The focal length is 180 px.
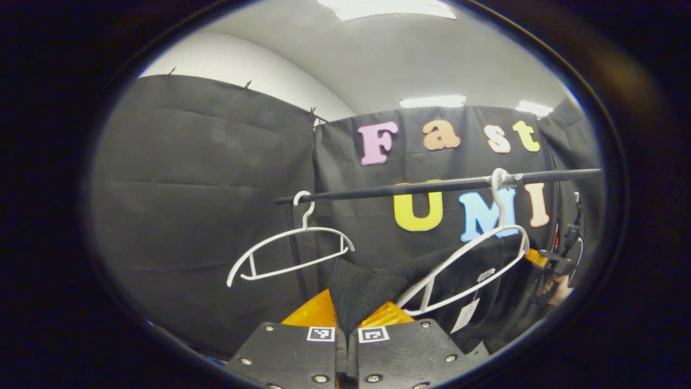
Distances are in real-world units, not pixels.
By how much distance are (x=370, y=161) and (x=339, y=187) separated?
0.932 ft

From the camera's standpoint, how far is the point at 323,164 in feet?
4.080

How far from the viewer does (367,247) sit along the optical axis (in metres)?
0.973

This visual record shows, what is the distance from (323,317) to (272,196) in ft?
3.027

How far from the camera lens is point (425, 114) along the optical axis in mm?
1007

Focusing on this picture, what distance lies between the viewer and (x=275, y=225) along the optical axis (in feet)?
2.876

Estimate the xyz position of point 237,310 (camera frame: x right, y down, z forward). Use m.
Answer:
(-0.529, 0.632, 0.546)

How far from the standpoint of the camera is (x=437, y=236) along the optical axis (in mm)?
837

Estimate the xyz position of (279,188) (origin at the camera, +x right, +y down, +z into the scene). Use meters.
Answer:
(-0.382, -0.061, 0.961)

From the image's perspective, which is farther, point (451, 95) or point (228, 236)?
point (451, 95)

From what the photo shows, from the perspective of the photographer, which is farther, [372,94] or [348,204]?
[372,94]

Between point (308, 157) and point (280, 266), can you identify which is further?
point (308, 157)

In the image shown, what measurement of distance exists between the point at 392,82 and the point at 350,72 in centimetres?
72.6

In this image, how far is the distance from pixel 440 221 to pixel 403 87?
278.2 centimetres

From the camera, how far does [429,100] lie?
2428 mm

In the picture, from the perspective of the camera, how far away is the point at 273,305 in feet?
2.350

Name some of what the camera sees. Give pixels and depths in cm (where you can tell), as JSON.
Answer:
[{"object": "white plastic hanger", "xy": [464, 264]}, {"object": "black knit garment", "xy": [359, 289], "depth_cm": 10.2}, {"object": "thin black clothes rail", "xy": [432, 187], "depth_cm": 24.1}, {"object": "white paper tag", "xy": [465, 316]}]

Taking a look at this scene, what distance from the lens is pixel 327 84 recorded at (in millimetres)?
2324
